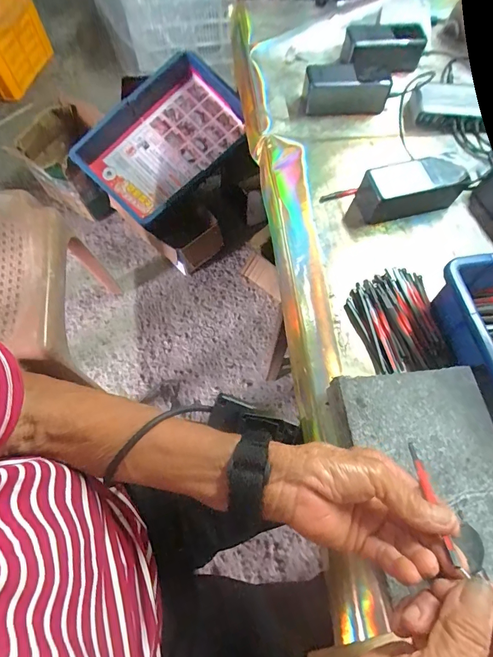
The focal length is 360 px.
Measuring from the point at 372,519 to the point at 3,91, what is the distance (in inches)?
67.54

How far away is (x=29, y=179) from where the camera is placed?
1.075m

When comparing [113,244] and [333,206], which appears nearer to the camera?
[333,206]

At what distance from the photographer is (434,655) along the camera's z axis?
0.175 meters

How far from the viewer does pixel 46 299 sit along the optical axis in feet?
1.955

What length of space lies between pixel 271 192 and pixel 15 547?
497 millimetres

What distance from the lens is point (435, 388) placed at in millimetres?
348

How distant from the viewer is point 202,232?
95.1cm

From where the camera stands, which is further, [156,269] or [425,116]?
[156,269]

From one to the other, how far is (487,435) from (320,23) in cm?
71.7

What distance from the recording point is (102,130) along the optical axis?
990 millimetres

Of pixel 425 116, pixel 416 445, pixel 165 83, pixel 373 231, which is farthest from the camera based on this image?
pixel 165 83

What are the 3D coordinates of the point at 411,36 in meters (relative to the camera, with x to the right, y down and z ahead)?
(0.262, -0.463, 0.570)

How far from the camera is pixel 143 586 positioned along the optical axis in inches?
11.14

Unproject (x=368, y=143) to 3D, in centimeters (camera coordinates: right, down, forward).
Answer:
(18.7, -28.3, 55.0)

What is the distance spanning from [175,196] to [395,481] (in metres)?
0.879

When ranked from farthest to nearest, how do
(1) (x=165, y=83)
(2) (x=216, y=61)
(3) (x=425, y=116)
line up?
(2) (x=216, y=61), (1) (x=165, y=83), (3) (x=425, y=116)

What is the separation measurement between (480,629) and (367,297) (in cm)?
31.3

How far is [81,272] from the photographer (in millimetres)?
1062

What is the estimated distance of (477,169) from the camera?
0.511 metres

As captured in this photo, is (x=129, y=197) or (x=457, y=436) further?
(x=129, y=197)

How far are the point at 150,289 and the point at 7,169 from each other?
57.2cm

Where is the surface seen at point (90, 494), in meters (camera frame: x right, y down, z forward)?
(-0.117, 0.124, 0.269)
